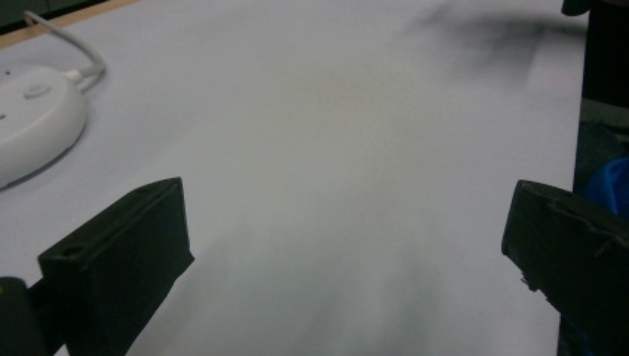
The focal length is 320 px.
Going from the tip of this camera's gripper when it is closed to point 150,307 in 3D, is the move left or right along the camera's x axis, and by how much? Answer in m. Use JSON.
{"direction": "left", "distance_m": 0.047}

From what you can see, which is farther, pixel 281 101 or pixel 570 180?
pixel 281 101

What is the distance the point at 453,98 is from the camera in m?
0.27

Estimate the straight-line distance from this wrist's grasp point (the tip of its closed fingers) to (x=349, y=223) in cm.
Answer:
7.3

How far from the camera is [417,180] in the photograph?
0.676 feet

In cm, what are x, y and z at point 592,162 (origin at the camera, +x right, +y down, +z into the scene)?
(27.9, -1.6, 32.0)

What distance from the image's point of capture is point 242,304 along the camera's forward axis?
0.494 feet

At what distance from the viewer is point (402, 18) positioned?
1.254 ft

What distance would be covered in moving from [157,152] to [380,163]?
0.15 metres

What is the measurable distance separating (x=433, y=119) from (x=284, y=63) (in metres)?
0.15

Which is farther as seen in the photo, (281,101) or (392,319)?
(281,101)

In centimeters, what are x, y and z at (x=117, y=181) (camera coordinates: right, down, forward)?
(-12.4, 0.2, 20.2)

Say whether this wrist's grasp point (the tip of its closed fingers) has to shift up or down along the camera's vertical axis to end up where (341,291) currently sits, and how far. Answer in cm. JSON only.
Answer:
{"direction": "down", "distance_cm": 4.7}

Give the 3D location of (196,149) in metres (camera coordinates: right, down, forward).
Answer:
(-0.082, -0.020, 0.224)

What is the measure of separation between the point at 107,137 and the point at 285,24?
23.2 centimetres

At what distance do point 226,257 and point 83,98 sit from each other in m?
0.18

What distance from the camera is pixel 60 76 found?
233 millimetres

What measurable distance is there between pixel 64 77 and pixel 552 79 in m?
0.40

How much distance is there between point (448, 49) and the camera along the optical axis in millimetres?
328

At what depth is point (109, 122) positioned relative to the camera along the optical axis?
9.59 inches

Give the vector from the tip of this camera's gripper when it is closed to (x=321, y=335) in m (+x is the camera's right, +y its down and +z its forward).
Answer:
(-0.007, 0.062, 0.028)

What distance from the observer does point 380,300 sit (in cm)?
15.3

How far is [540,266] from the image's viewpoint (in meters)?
0.08

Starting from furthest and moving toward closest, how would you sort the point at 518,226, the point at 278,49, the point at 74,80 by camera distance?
the point at 278,49 → the point at 74,80 → the point at 518,226

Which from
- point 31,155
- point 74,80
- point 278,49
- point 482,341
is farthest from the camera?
point 278,49

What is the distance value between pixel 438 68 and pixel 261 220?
0.23m

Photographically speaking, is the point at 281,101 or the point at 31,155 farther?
the point at 281,101
